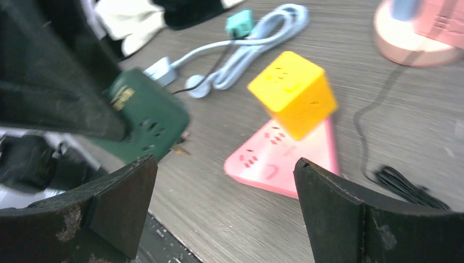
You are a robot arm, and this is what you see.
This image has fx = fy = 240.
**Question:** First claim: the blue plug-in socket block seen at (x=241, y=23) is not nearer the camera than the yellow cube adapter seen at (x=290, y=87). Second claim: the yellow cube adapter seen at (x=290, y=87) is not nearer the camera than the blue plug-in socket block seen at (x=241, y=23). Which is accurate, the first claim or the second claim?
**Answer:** the first claim

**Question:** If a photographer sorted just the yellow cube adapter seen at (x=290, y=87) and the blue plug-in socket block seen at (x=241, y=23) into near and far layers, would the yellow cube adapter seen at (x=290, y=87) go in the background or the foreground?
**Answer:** the foreground

